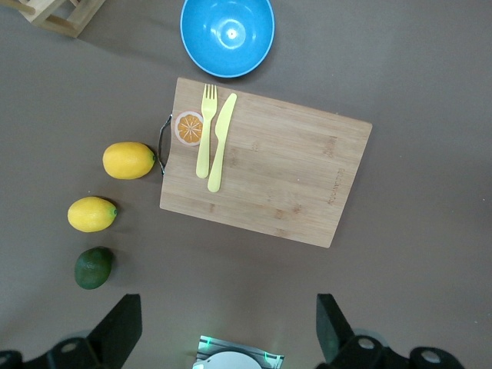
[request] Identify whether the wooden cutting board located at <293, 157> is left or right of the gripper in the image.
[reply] Right.
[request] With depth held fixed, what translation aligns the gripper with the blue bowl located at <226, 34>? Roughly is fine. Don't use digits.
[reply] Two centimetres left; twenty-seven centimetres up.
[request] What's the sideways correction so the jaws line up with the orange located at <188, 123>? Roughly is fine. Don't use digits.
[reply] Nine centimetres left.
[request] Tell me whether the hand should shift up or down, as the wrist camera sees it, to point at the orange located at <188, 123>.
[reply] Up.
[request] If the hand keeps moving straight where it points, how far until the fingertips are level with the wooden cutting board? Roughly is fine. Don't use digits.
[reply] Thirty-six centimetres.
